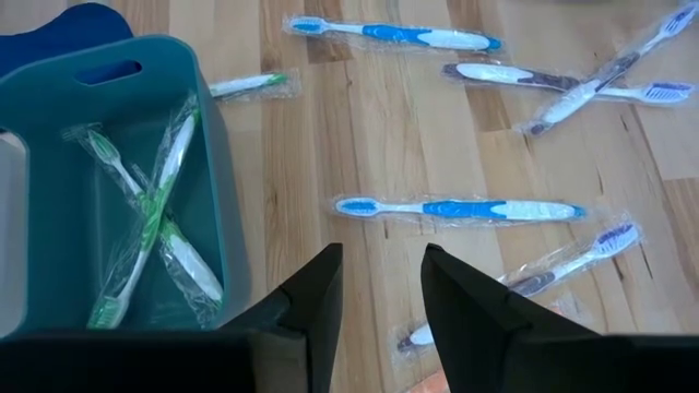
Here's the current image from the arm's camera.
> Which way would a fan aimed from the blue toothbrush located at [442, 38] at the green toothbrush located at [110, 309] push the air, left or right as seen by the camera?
left
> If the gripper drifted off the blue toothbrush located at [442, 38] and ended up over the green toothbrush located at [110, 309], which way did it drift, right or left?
left
